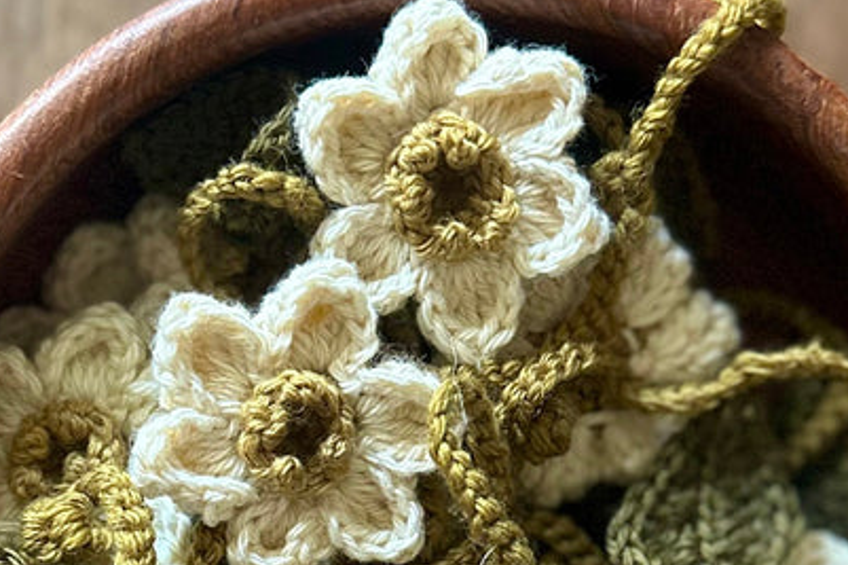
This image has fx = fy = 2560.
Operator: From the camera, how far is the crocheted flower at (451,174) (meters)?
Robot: It's about 0.337 m away.
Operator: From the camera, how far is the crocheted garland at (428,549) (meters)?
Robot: It's about 0.346 m away.
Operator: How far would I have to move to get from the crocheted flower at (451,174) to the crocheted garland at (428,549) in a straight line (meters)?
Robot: That's roughly 0.050 m.
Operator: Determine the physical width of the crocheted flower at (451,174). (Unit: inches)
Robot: Around 1.9 in, I'd say.
